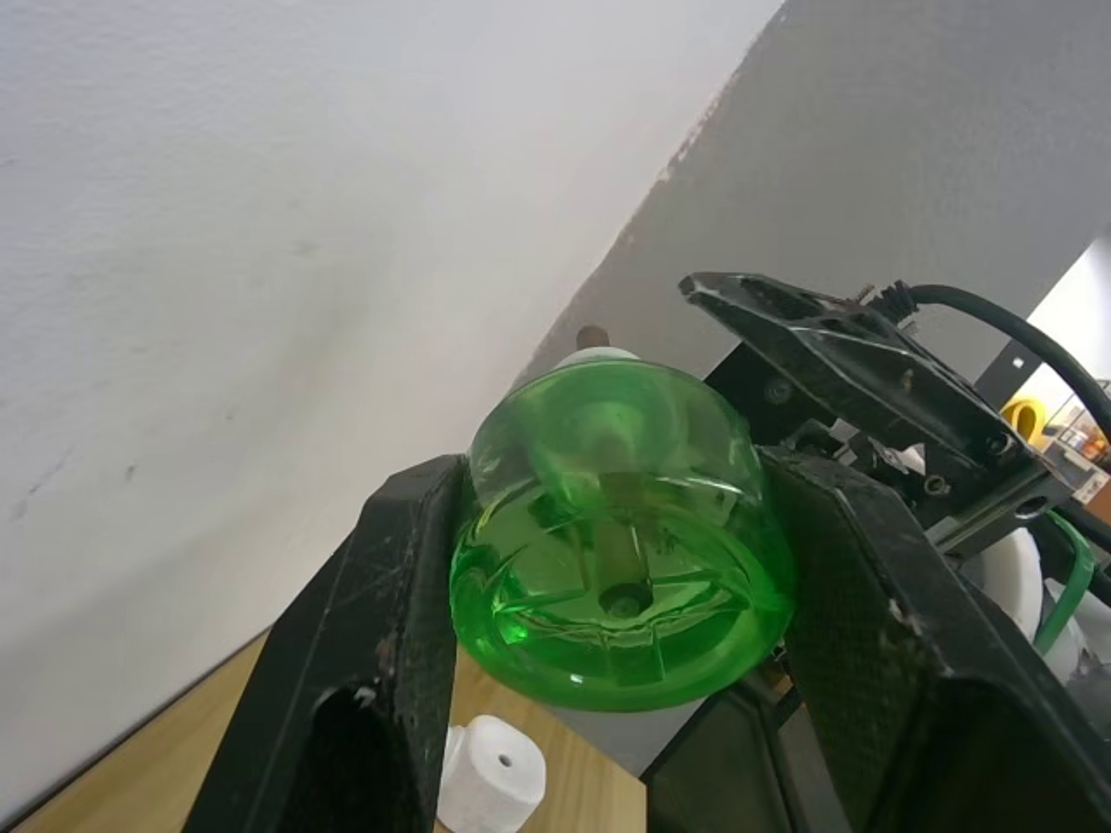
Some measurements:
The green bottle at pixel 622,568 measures 4cm across.
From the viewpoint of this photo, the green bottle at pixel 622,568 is 9cm away.
